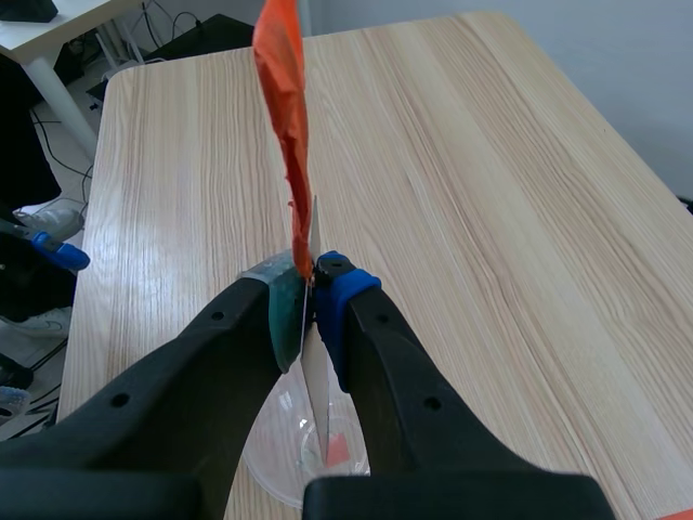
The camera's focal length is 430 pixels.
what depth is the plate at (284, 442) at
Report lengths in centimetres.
That's 31.2cm.
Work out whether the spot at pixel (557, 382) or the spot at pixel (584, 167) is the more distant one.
The spot at pixel (584, 167) is further away.
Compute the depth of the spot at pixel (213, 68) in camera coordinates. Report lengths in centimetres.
Depth: 59.0cm.
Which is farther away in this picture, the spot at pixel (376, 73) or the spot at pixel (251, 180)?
The spot at pixel (376, 73) lies farther out.
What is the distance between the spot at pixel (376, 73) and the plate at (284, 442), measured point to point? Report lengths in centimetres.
About 48.1cm, straight-line.
